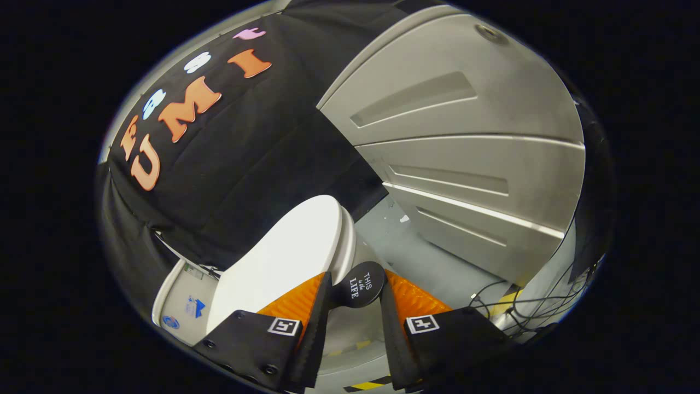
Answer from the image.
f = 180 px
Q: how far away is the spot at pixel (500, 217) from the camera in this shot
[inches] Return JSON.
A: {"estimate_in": 5.0}
